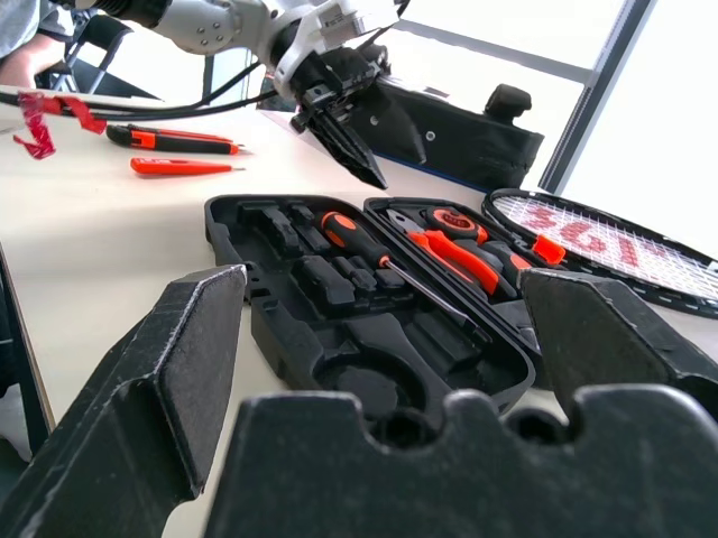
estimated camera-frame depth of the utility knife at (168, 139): 468mm
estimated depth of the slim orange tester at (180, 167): 429mm
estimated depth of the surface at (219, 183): 446mm
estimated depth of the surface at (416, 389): 223mm
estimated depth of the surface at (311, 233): 345mm
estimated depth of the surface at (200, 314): 72mm
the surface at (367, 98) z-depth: 385mm
